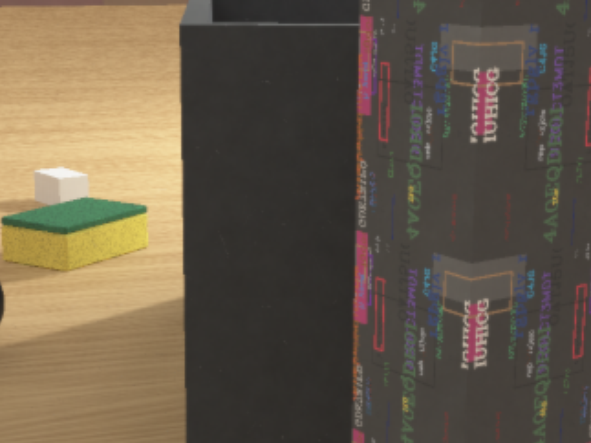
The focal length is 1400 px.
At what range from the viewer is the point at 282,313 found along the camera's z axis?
0.614 m

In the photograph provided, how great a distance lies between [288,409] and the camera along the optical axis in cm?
62.3

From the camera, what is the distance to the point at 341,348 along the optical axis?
2.030 ft

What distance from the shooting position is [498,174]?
41.0 cm

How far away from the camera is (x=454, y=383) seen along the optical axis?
16.63 inches

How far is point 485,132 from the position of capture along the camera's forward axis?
1.326ft

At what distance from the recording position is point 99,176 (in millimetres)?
1486

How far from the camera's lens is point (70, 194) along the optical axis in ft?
4.331
